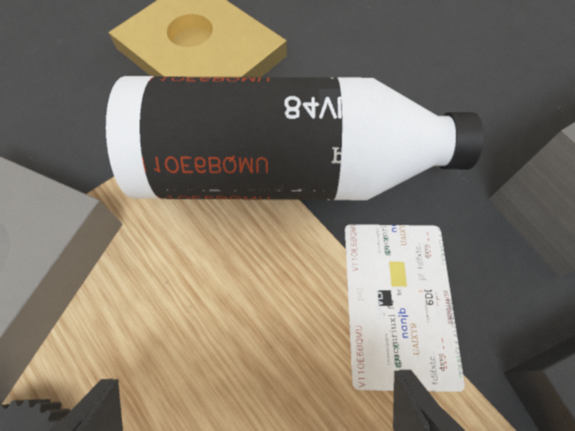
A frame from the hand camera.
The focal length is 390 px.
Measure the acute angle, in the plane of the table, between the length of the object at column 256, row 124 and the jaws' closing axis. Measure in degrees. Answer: 2 deg
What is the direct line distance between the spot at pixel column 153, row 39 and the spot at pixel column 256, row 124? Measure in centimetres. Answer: 14 centimeters
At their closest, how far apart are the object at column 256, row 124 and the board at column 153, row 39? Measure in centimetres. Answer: 1 centimeter
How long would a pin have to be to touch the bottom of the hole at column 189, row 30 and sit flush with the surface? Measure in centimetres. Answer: 1 centimeter
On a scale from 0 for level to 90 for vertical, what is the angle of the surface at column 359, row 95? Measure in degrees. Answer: 6 deg
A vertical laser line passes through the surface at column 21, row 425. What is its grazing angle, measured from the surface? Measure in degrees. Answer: 90 deg
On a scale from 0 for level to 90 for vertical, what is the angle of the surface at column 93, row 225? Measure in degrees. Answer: 90 deg
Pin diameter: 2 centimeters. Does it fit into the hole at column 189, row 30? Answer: Yep
